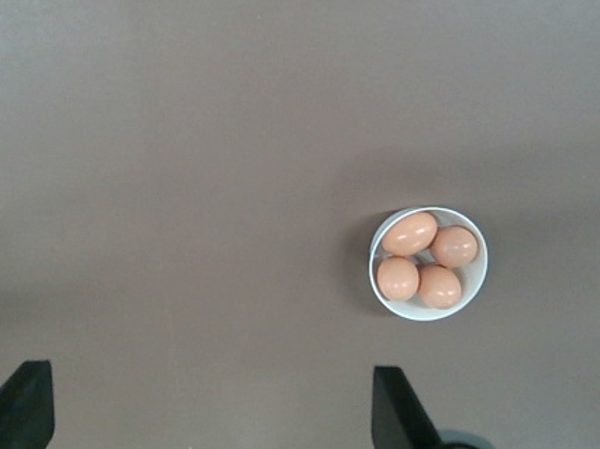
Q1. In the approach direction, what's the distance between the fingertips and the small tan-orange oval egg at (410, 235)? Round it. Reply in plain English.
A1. The along-axis distance from the fingertips to the small tan-orange oval egg at (410, 235) works out to 0.37 m.

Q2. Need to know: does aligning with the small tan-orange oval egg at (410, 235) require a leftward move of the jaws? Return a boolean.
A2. false

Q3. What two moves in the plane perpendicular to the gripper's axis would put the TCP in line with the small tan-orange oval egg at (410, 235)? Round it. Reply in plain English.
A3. The alignment correction needed for the small tan-orange oval egg at (410, 235) in the gripper's own frame is 0.17 m to the right and 0.04 m down.

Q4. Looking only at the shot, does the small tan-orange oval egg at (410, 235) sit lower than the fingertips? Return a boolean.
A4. False.

